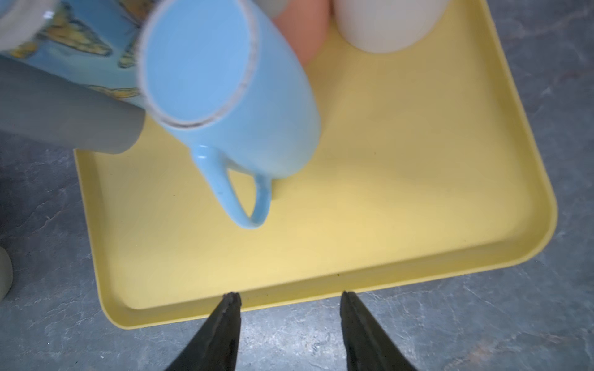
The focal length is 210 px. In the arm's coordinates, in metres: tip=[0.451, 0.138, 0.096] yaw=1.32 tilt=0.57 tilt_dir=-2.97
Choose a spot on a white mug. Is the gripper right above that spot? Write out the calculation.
White mug: pixel (382, 26)
Where the gripper would land: (312, 253)
Offset right in the image ≈ 0.052 m
Offset up in the image ≈ 0.148 m
Image right, in the arm's axes = (cos(yaw), sin(yaw)) = (cos(1.32), sin(1.32)) = (0.248, 0.969)
Image up, in the arm's axes = (-sin(yaw), cos(yaw)) = (-0.969, 0.248)
Move = offset right × image right + offset up × image up = 0.052 × (0.248, 0.969) + 0.148 × (-0.969, 0.248) = (-0.131, 0.087) m
Target = tip + move = (0.451, 0.138) + (-0.131, 0.087) = (0.320, 0.225) m
Length of the move = √((-0.131)² + 0.087²) = 0.157 m
Lined up (within 0.02 m)? 0.157 ≥ 0.02, so no
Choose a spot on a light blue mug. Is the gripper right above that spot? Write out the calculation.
Light blue mug: pixel (223, 84)
Where the gripper would land: (312, 253)
Offset right in the image ≈ -0.019 m
Offset up in the image ≈ 0.086 m
Image right, in the arm's axes = (cos(yaw), sin(yaw)) = (cos(1.32), sin(1.32)) = (0.248, 0.969)
Image up, in the arm's axes = (-sin(yaw), cos(yaw)) = (-0.969, 0.248)
Move = offset right × image right + offset up × image up = -0.019 × (0.248, 0.969) + 0.086 × (-0.969, 0.248) = (-0.088, 0.003) m
Target = tip + move = (0.451, 0.138) + (-0.088, 0.003) = (0.363, 0.141) m
Length of the move = √((-0.088)² + 0.003²) = 0.088 m
Lined up (within 0.02 m)? 0.088 ≥ 0.02, so no
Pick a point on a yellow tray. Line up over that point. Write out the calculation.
Yellow tray: pixel (419, 197)
Where the gripper would land: (312, 253)
Offset right in the image ≈ 0.081 m
Offset up in the image ≈ 0.043 m
Image right, in the arm's axes = (cos(yaw), sin(yaw)) = (cos(1.32), sin(1.32)) = (0.248, 0.969)
Image up, in the arm's axes = (-sin(yaw), cos(yaw)) = (-0.969, 0.248)
Move = offset right × image right + offset up × image up = 0.081 × (0.248, 0.969) + 0.043 × (-0.969, 0.248) = (-0.022, 0.089) m
Target = tip + move = (0.451, 0.138) + (-0.022, 0.089) = (0.429, 0.227) m
Length of the move = √((-0.022)² + 0.089²) = 0.092 m
Lined up before moving (within 0.02 m)? 0.092 ≥ 0.02, so no
